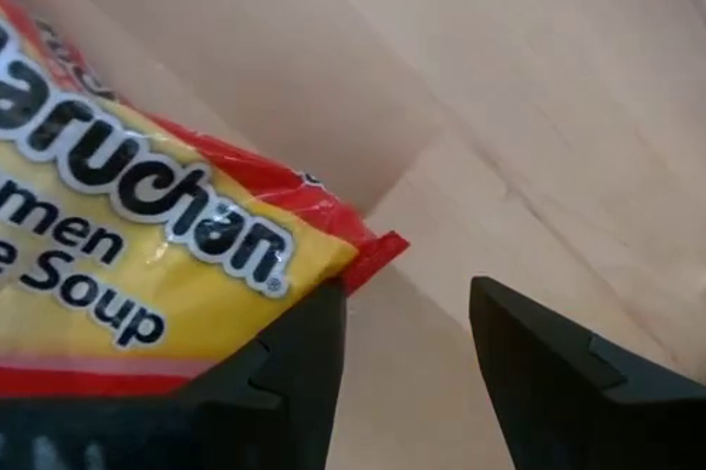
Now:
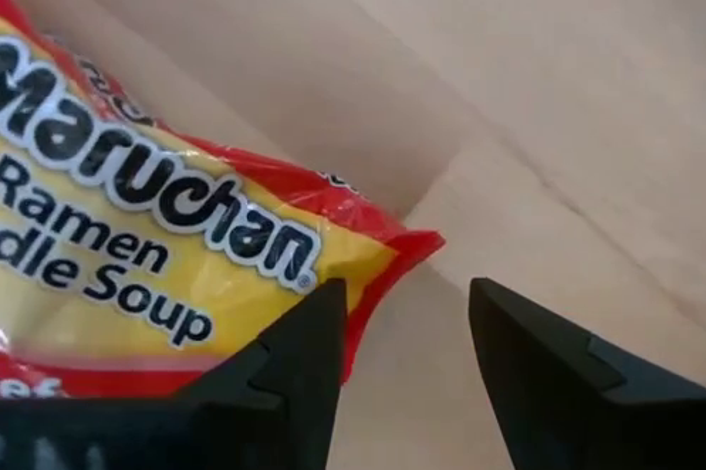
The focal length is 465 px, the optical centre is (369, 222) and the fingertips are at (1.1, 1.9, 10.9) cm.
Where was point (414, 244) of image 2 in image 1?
[382, 249]
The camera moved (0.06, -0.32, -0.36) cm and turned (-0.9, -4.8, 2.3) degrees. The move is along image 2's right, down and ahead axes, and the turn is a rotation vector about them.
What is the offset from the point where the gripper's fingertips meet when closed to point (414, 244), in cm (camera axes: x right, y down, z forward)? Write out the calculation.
Same point in image 1: (382, 249)
Lens distortion: small, but the parallax is too slight for a reliable depth
Estimated depth ≈ 11.6 cm
Right of the camera = (x − centre x) × depth / focal length = (414 − 369) × 11.6 / 465 = 1.1 cm
Down from the camera = (y − centre y) × depth / focal length = (244 − 222) × 11.6 / 465 = 0.5 cm
Offset = (right, down, depth) − fingertips = (1.1, 0.5, 11.6) − (1.1, 1.9, 10.9) = (0.0, -1.4, 0.7) cm
Between the fingers? maybe
